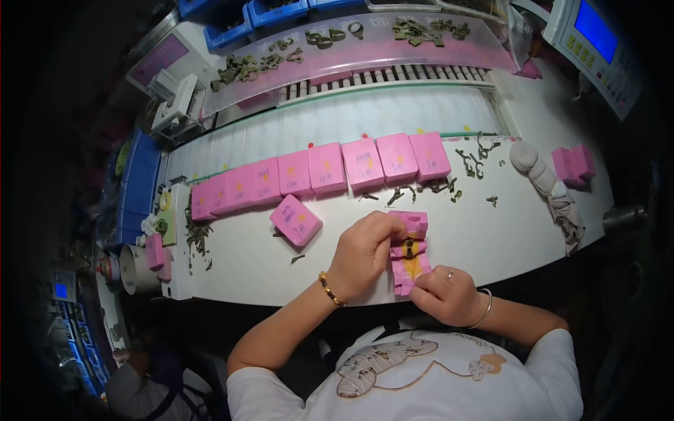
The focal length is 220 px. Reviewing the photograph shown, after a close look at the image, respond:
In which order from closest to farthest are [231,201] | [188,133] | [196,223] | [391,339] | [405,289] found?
[405,289], [391,339], [231,201], [196,223], [188,133]

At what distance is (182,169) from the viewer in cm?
43.0

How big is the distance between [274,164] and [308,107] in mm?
140

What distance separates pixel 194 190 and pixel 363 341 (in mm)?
472

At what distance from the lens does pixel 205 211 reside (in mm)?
362

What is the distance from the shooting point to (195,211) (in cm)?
36.5

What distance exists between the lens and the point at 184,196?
1.289 feet

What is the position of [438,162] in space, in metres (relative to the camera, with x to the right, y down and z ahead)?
(0.151, -0.074, 0.297)

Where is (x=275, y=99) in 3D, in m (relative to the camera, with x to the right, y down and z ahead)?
(-0.140, -0.244, 0.412)

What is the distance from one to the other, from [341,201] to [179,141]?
506mm

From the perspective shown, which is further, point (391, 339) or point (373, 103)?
point (373, 103)

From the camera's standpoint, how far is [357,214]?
34.0cm

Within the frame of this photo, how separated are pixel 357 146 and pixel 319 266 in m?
0.20

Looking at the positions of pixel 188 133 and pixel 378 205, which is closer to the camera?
pixel 378 205

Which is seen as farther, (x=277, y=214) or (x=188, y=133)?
(x=188, y=133)

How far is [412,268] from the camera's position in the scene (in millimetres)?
278

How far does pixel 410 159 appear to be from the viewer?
30.6 cm

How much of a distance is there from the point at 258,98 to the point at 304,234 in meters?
0.34

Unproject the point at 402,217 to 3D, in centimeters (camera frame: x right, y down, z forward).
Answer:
(8.0, 0.8, 26.9)

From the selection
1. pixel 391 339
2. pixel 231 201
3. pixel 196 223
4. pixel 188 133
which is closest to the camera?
pixel 391 339

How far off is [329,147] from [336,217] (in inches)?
4.45

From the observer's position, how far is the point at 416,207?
32.3 centimetres

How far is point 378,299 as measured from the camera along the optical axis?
31.1 cm
